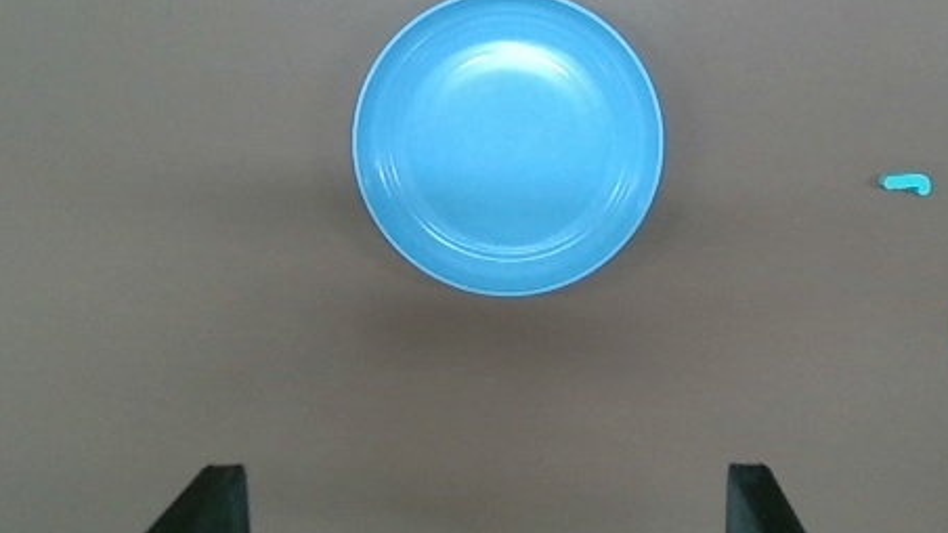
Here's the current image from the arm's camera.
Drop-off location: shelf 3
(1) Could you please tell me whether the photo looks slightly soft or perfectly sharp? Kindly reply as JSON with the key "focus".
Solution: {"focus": "slightly soft"}
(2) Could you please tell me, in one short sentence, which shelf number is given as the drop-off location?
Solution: The drop-off location is shelf 3.
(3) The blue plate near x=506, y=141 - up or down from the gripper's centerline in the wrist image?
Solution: Up, as the camera sees it.
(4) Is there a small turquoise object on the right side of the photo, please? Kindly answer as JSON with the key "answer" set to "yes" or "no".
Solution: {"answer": "yes"}
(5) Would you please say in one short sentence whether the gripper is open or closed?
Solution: The gripper is open, with its two fingers held well apart.
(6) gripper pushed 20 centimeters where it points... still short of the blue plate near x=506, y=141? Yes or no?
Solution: Yes.
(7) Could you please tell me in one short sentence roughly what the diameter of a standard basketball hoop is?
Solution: A standard basketball hoop is about 45 centimetres (18 inches) in diameter.
